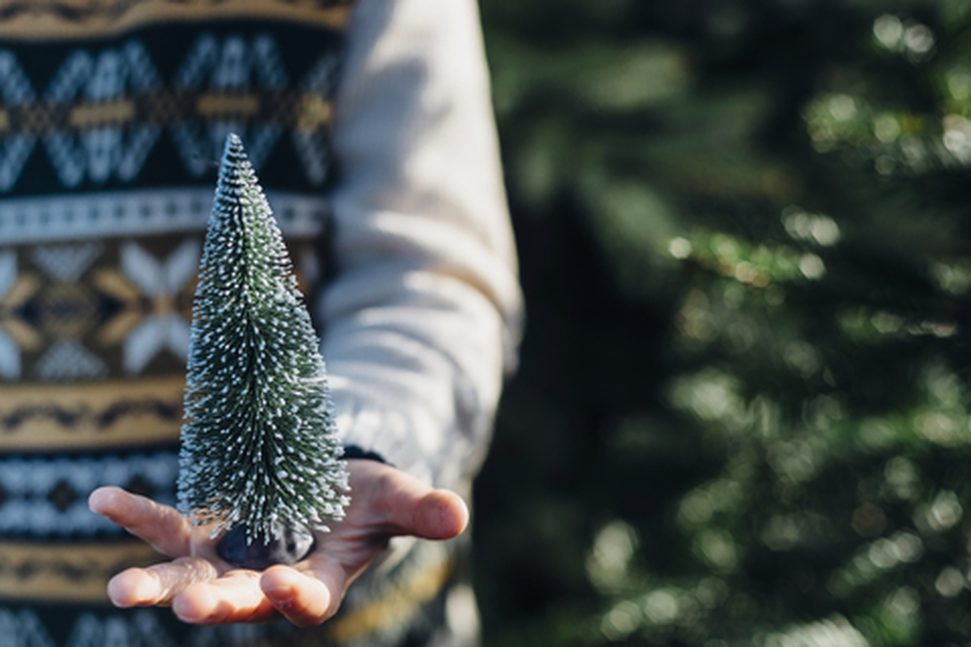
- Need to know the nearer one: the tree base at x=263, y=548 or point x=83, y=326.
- The tree base at x=263, y=548.
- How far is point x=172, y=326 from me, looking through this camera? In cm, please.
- 48.5 cm.
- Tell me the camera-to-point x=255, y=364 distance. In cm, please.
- 31.0 cm.
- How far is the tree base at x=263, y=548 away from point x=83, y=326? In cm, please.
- 23.1 cm.
